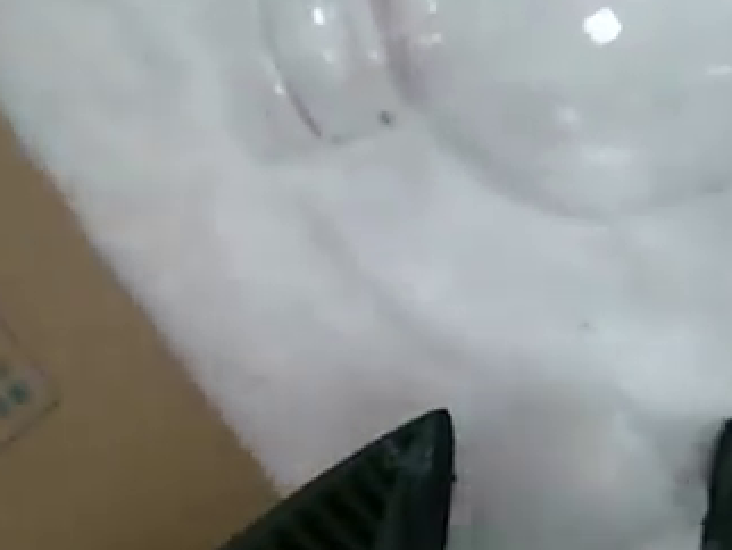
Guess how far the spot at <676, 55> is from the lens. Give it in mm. About 117 mm.
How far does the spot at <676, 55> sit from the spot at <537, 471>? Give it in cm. About 5.8 cm.
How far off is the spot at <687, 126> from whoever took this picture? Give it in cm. About 11.9 cm.
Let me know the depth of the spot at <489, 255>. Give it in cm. About 13.1 cm.
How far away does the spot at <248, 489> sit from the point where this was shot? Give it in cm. About 14.4 cm.
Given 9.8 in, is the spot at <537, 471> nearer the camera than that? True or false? True.
